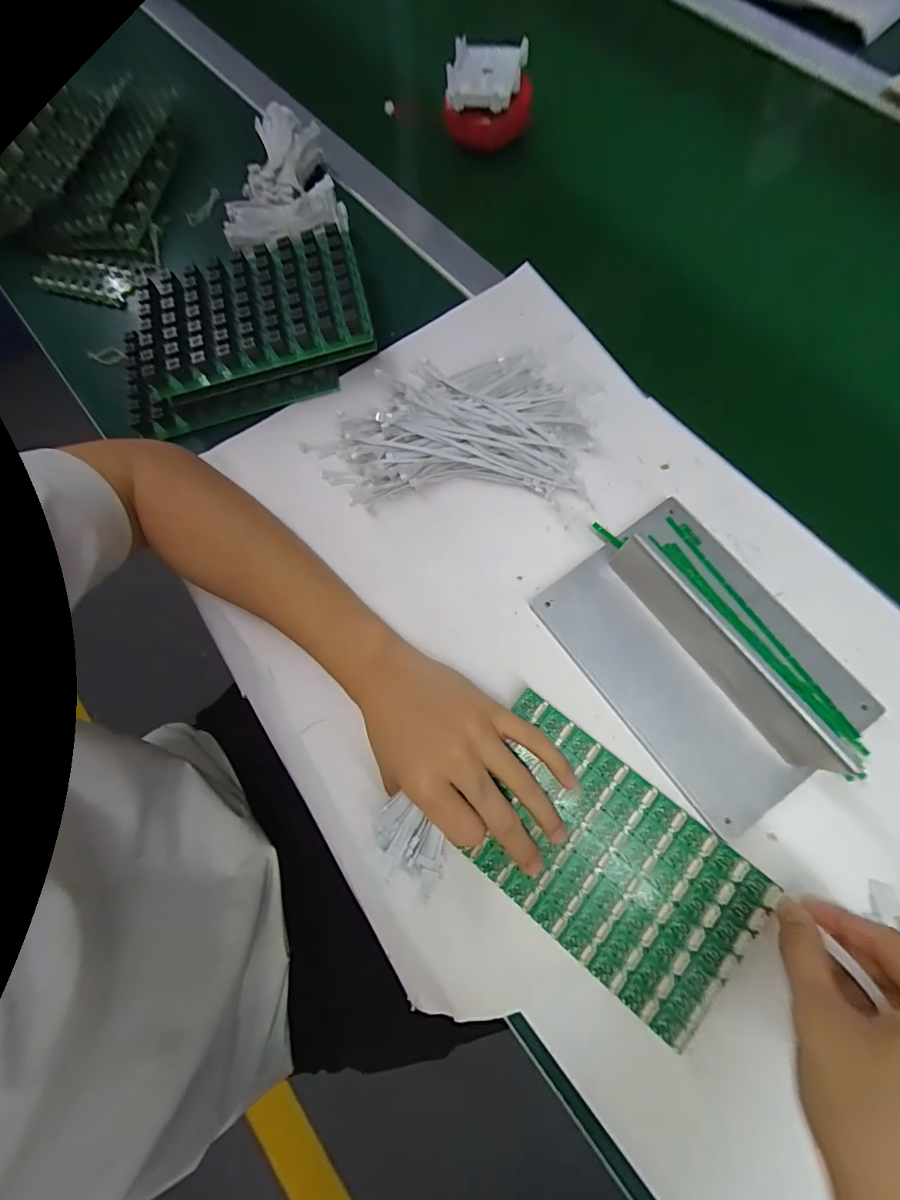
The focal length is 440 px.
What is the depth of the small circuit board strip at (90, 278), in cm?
44.4
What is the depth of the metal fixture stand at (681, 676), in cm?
28.9
